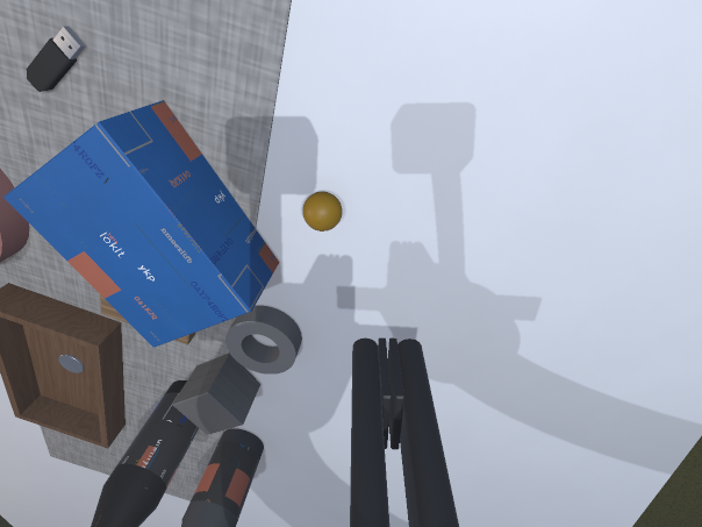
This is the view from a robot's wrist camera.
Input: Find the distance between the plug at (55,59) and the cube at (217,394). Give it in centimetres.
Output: approximately 25.3 cm
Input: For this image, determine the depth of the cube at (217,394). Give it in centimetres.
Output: approximately 31.2 cm
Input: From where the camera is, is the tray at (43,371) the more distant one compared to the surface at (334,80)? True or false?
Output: true
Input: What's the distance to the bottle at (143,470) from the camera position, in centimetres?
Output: approximately 30.3 cm
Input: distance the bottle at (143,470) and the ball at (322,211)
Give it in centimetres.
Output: approximately 26.0 cm
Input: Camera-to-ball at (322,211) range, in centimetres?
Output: approximately 22.5 cm
